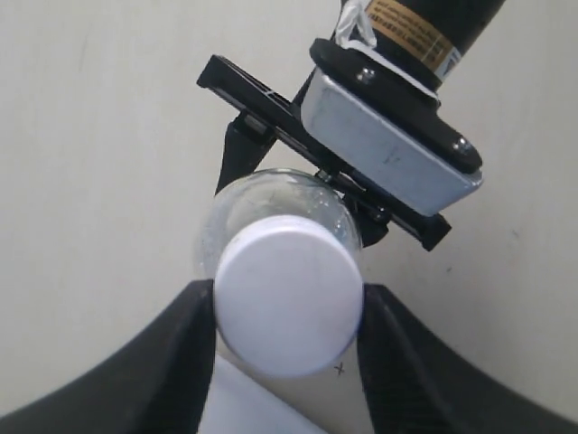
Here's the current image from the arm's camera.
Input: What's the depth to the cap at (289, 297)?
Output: 4.3 inches.
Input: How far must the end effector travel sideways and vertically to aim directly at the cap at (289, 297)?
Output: Left: 0.0 inches, up: 0.4 inches.
